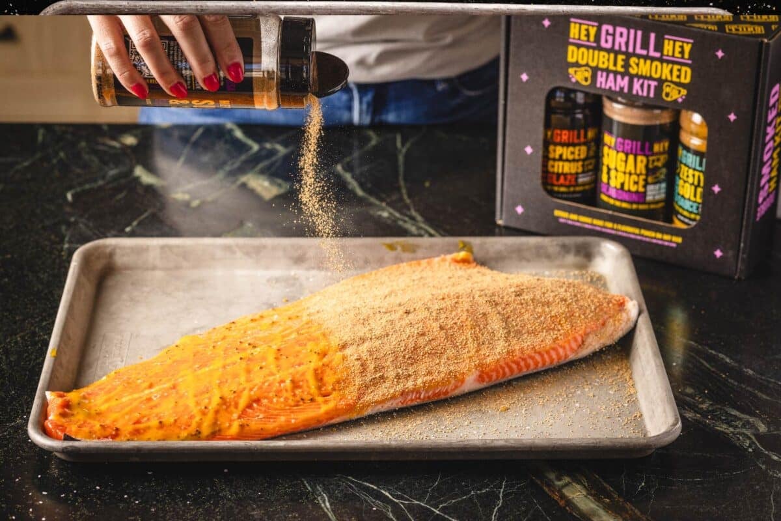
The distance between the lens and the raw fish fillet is 1.12 metres.
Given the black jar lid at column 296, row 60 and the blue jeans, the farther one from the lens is the blue jeans.
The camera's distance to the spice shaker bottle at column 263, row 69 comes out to 0.96 metres.
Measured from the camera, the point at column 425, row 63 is 1.45 metres away.
